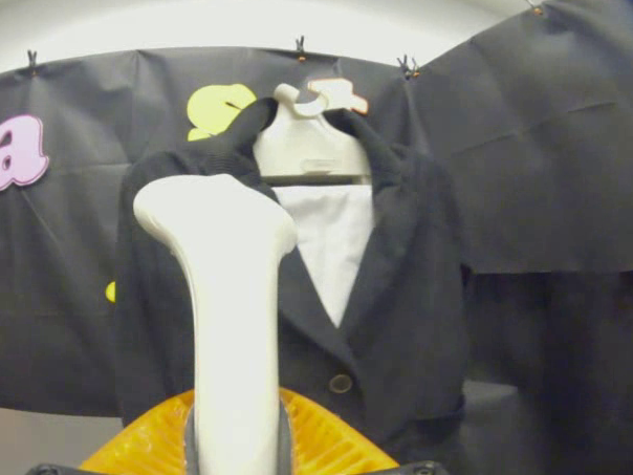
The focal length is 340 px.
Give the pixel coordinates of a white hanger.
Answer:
[308, 141]

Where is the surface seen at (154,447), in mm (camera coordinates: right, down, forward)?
(-44, 72, 73)

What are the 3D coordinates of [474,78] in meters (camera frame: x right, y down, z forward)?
(0.490, -0.524, 0.793)

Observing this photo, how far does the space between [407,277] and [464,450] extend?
102.1cm

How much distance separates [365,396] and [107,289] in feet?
1.91

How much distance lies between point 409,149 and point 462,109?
63.5 centimetres

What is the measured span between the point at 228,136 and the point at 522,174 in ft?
2.37

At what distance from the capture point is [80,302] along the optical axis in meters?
0.58

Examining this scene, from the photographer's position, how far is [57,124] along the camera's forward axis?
57.1 centimetres

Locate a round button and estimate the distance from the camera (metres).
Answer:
(341, 384), 0.290 metres

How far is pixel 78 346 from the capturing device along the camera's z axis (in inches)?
22.07

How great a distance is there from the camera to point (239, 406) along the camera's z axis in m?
0.09

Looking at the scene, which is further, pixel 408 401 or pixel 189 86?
pixel 189 86

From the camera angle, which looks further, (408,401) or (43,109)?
(43,109)

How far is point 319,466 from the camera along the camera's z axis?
0.244 feet

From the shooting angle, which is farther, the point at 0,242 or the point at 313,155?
the point at 0,242

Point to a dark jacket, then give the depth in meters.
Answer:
[400, 314], 0.342 meters

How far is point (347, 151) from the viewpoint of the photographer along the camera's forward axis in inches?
14.94

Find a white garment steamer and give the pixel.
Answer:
[231, 335]

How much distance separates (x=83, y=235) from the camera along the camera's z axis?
593 millimetres

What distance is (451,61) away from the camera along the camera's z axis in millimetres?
858
